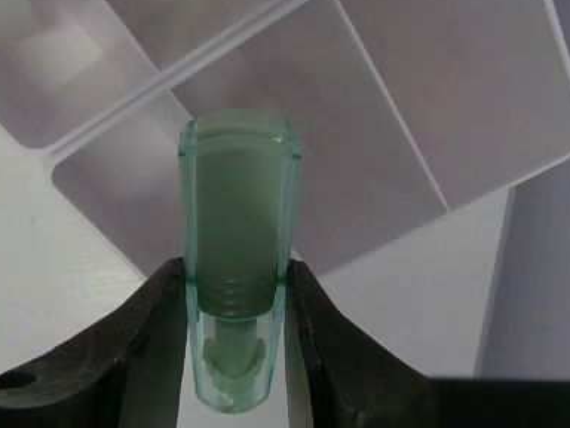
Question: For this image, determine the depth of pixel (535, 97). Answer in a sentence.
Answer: In camera coordinates, pixel (535, 97) has a depth of 7.8 inches.

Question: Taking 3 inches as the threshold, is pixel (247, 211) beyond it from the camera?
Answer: Yes.

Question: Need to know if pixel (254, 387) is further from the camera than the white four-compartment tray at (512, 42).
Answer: No.

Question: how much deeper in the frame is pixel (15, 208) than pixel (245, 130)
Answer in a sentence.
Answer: Relative to the camera, pixel (15, 208) is deeper than pixel (245, 130) by 4.8 inches.

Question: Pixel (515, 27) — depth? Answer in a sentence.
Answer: The depth of pixel (515, 27) is 7.2 inches.

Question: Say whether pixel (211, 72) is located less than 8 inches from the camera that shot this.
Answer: No.

